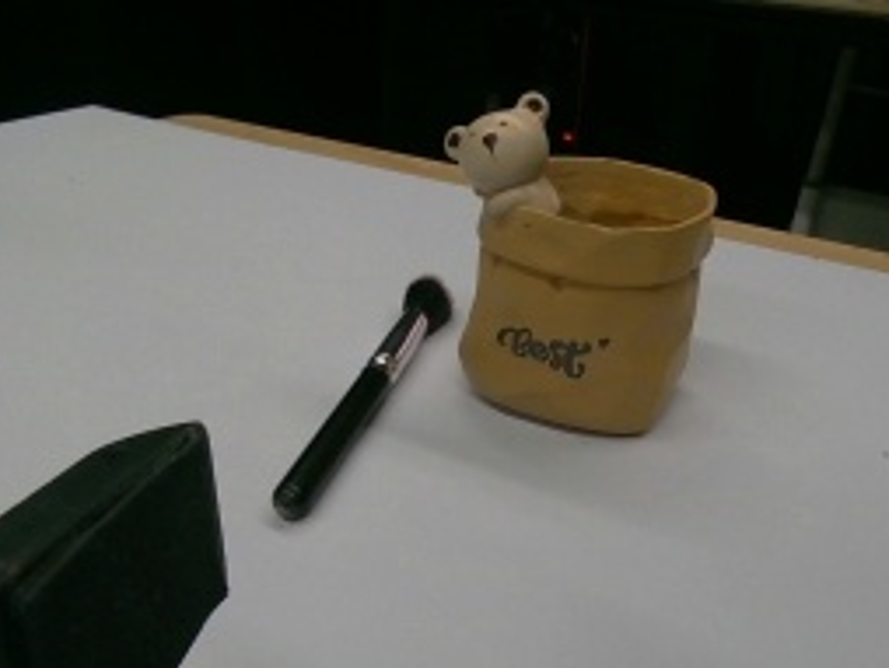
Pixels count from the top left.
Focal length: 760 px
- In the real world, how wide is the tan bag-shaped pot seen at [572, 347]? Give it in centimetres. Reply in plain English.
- In reality, the tan bag-shaped pot seen at [572, 347] is 7.2 centimeters wide.
